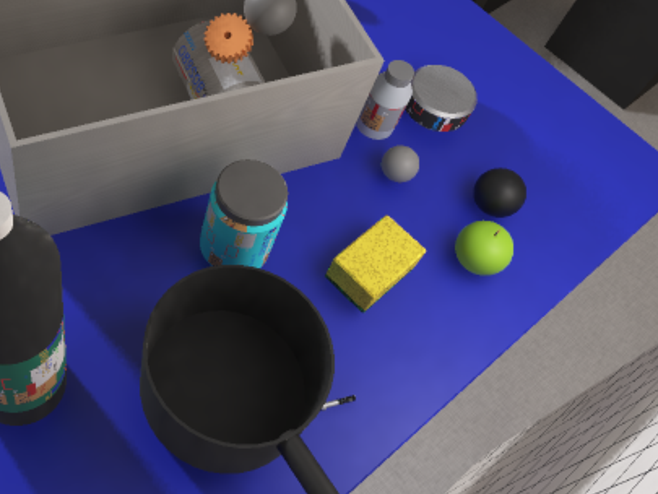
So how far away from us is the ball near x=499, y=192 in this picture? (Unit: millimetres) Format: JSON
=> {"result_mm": 932}
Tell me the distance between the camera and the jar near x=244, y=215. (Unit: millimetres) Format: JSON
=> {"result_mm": 754}
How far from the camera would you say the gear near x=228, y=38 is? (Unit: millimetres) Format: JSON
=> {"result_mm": 882}
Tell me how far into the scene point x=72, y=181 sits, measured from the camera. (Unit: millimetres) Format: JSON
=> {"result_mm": 750}
